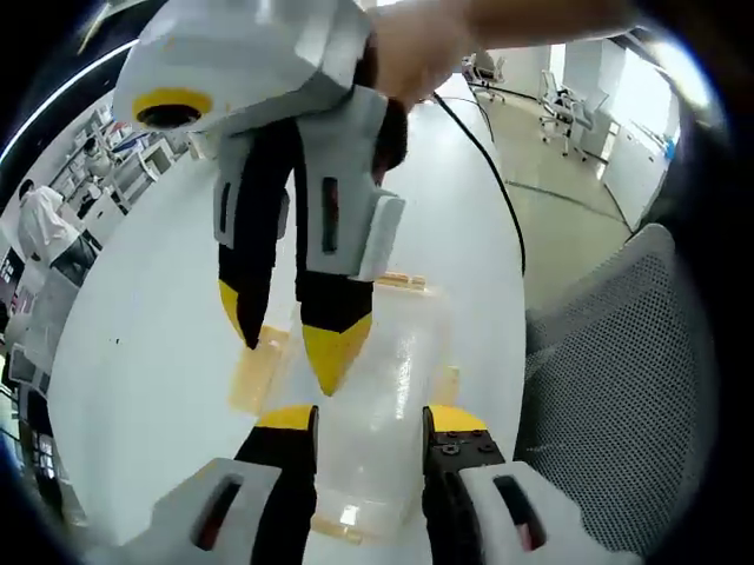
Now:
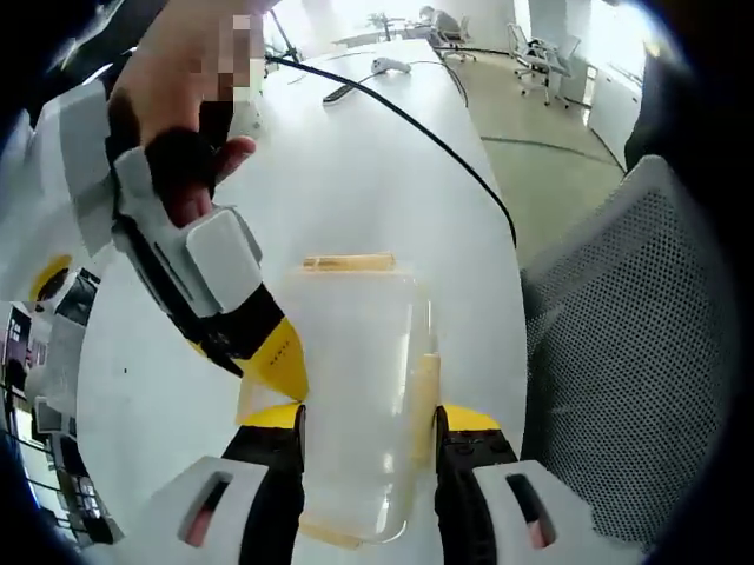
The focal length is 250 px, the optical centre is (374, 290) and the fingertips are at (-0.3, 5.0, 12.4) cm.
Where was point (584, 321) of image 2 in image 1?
[578, 359]
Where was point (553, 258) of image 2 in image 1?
[557, 301]
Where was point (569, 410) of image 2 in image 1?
[559, 438]
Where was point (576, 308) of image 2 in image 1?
[572, 347]
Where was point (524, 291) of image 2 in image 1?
[528, 327]
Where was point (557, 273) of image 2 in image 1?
[558, 315]
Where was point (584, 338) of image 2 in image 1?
[576, 373]
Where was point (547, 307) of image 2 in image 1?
[545, 344]
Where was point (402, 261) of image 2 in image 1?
[431, 286]
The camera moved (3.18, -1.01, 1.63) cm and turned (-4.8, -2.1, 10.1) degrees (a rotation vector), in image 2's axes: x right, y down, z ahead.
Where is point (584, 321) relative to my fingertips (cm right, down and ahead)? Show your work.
In image 1: (578, 359)
Lens distortion: large, but it mostly cancels out here
Without the rotation = (578, 359) rotated by (4.8, 2.1, -10.1) degrees = (598, 301)
Parallax in y = 301 − 321 = -20 px
Pixels from centre = 301 − 290 = 11 px
Depth = (focal length × move down − pixels from centre × move ahead) ÷ parallax = (250 × (-1.01) − 11 × 1.63) ÷ (-20) = (-252.5 − 17.93) ÷ (-20) = -270.43 ÷ (-20) = 13.5 cm
Right of the camera ≈ 15.5 cm
Down from the camera ≈ 2.3 cm
From the fingertips = (right, down, depth) − fingertips = (15.5, 2.3, 13.5) − (-0.3, 5.0, 12.4) = (15.8, -2.7, 1.1) cm
Would the fingertips close on that exact spot? no
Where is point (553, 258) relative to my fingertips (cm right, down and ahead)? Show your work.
In image 1: (557, 301)
Lens distortion: too large to triangulate
Estimated depth ≈ 17.2 cm
Right of the camera ≈ 15.2 cm
Down from the camera ≈ -2.8 cm
From the fingertips = (right, down, depth) − fingertips = (15.2, -2.8, 17.2) − (-0.3, 5.0, 12.4) = (15.5, -7.8, 4.8) cm
Would the fingertips close on that exact spot? no
